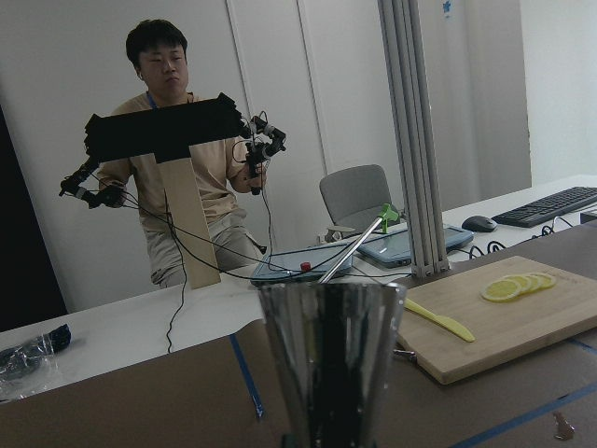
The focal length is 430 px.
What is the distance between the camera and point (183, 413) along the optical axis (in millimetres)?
560

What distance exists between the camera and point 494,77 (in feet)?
8.248

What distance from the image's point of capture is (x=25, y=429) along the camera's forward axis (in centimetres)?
58.9

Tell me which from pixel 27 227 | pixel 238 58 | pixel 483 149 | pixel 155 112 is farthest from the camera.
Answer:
pixel 483 149

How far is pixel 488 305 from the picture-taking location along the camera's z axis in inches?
25.61

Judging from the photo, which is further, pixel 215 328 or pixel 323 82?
pixel 323 82

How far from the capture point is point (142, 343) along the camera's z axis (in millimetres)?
1031

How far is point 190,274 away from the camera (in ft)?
4.351

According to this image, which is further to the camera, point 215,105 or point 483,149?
point 483,149

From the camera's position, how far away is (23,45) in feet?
7.225

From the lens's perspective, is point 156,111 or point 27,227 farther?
point 27,227

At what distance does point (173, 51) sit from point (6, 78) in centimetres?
127.4

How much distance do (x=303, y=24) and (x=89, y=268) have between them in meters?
1.899

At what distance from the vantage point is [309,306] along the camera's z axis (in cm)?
12.4

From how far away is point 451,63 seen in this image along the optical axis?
268.8 centimetres

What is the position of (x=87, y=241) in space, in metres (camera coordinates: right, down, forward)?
(-1.181, 0.083, 2.419)

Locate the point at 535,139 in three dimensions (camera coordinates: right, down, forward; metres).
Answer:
(1.344, -0.493, 2.456)

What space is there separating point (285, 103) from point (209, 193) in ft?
3.804

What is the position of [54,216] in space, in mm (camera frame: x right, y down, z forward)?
(-1325, -56, 2348)

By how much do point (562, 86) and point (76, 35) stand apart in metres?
2.685

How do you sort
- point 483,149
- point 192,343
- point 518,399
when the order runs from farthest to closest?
point 483,149, point 192,343, point 518,399

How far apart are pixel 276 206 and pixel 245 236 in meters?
1.074

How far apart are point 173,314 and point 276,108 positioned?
1770 mm
